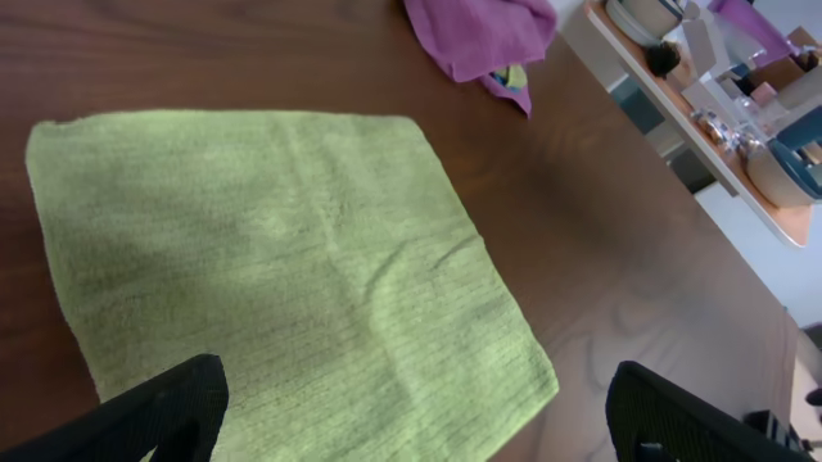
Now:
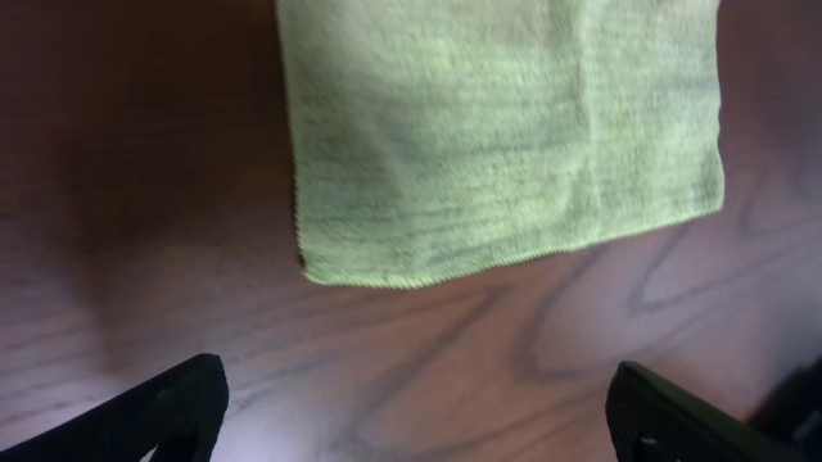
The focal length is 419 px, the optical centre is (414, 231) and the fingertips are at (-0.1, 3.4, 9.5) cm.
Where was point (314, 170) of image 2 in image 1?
out of view
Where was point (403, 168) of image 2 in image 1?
out of view
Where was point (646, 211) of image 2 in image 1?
[494, 430]
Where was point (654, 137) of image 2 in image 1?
[474, 367]
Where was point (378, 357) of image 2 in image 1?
out of view
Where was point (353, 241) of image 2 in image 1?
out of view
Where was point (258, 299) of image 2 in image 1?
out of view
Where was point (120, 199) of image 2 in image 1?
out of view
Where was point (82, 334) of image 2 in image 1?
out of view
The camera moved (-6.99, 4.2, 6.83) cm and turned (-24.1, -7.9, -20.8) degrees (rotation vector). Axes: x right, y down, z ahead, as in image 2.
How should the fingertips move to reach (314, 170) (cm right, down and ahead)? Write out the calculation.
In image 1: out of view, so can't triangulate
Depth ≈ 15.5 cm
Right of the camera = (x - centre x) · depth / focal length = (314 - 414) · 15.5 / 419 = -3.7 cm
Down from the camera = (y - centre y) · depth / focal length = (170 - 231) · 15.5 / 419 = -2.3 cm
From the fingertips = (right, down, depth) - fingertips = (-3.7, -2.3, 15.5) - (-0.1, 3.4, 9.5) = (-3.6, -5.7, 6.0) cm
Between the fingers? no
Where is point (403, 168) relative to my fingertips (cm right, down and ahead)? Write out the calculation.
In image 1: out of view, so can't triangulate
Depth ≈ 17.2 cm
Right of the camera = (x - centre x) · depth / focal length = (403 - 414) · 17.2 / 419 = -0.5 cm
Down from the camera = (y - centre y) · depth / focal length = (168 - 231) · 17.2 / 419 = -2.6 cm
From the fingertips = (right, down, depth) - fingertips = (-0.5, -2.6, 17.2) - (-0.1, 3.4, 9.5) = (-0.4, -6.0, 7.7) cm
Between the fingers? no
